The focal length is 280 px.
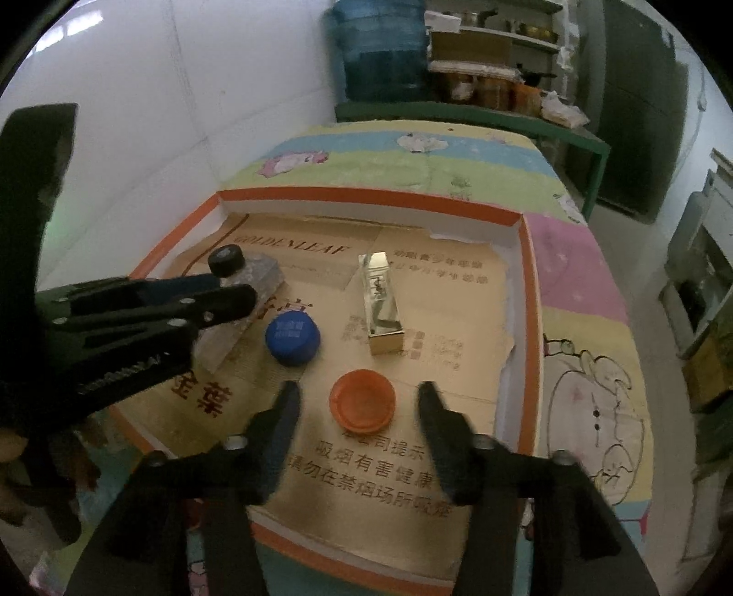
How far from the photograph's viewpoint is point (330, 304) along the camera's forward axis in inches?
6.90

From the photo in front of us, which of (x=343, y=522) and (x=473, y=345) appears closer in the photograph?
(x=343, y=522)

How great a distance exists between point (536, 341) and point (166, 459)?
15.3cm

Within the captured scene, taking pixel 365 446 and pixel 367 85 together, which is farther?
pixel 367 85

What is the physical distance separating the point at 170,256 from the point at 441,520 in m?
0.294

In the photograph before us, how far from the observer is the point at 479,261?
0.189 metres

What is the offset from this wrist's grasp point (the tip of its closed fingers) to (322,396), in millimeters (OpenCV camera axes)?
(-21, 6, 10)

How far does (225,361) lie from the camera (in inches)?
6.22

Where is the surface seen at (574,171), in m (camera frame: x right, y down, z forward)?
(1.466, -0.976, 1.346)

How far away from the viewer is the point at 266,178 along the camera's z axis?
348 mm

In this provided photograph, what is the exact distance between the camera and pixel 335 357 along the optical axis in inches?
6.02

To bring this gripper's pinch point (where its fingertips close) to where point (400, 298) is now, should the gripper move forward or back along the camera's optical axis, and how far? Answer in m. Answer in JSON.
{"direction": "forward", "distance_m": 0.045}

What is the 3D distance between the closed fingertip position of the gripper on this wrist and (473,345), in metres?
0.067

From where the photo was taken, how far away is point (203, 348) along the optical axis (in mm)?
142

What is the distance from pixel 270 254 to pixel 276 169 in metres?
0.225

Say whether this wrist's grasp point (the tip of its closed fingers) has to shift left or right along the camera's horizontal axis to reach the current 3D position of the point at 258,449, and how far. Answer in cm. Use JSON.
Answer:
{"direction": "left", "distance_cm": 3.2}

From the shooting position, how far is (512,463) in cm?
6.5

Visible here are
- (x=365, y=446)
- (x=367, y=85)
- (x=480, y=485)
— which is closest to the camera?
(x=480, y=485)

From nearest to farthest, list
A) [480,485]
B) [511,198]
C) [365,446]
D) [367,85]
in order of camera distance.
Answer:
[480,485] → [365,446] → [511,198] → [367,85]

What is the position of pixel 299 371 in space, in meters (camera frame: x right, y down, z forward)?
(-0.034, 0.032, 0.150)

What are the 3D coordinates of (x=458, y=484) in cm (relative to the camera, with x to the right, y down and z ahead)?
(2.7, 4.7, 6.4)

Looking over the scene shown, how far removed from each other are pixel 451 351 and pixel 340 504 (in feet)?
0.317

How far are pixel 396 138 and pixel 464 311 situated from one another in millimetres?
377

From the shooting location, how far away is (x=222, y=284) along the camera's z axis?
19.7 cm

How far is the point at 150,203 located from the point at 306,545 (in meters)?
0.390

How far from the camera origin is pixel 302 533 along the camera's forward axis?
0.096 metres

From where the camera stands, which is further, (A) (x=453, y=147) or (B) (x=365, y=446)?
(A) (x=453, y=147)
